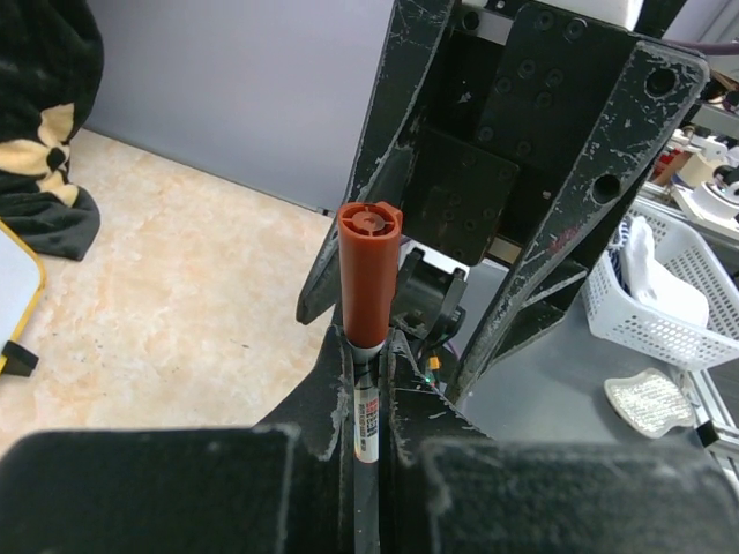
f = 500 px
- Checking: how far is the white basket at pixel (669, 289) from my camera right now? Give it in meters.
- ~0.821 m
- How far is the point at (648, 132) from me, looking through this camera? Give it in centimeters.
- ~14.5 cm
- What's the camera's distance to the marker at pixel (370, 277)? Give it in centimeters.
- ~10.9 cm
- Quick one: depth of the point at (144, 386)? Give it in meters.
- ~0.475 m
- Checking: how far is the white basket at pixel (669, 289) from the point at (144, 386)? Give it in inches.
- ~31.3 in
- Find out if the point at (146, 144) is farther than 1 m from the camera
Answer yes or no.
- No
